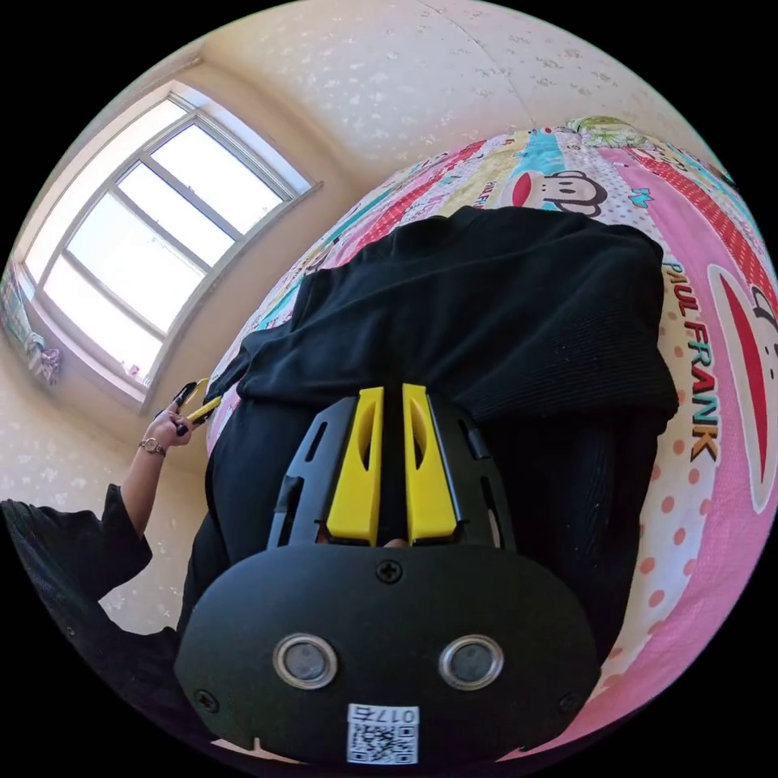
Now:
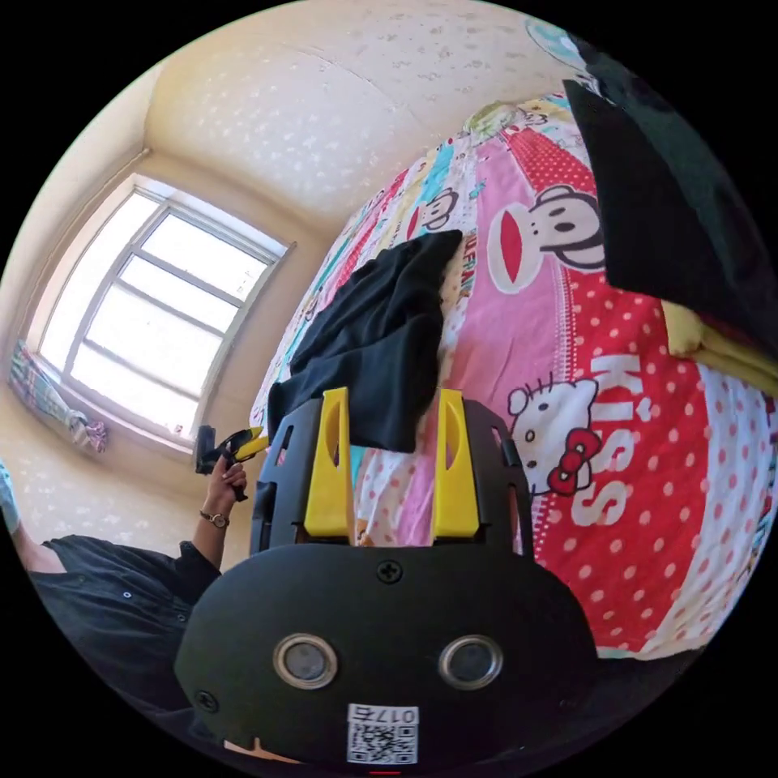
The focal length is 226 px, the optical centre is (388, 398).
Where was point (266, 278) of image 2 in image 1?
[275, 214]
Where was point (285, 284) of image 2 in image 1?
[296, 227]
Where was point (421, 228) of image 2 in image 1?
[542, 201]
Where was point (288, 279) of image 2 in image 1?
[301, 223]
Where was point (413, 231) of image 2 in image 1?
[527, 199]
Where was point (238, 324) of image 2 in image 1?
[228, 260]
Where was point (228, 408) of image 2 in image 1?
[191, 356]
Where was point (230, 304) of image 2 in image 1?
[227, 235]
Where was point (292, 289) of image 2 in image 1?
[302, 235]
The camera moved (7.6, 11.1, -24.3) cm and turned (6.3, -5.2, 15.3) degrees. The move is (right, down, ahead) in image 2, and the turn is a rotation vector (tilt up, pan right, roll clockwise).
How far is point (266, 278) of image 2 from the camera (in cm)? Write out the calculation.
Same point in image 1: (275, 214)
Lens distortion: too large to triangulate
Estimated depth: about 154.2 cm
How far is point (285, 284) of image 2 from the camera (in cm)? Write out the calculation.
Same point in image 1: (296, 227)
Lens distortion: too large to triangulate
Estimated depth: about 159.5 cm
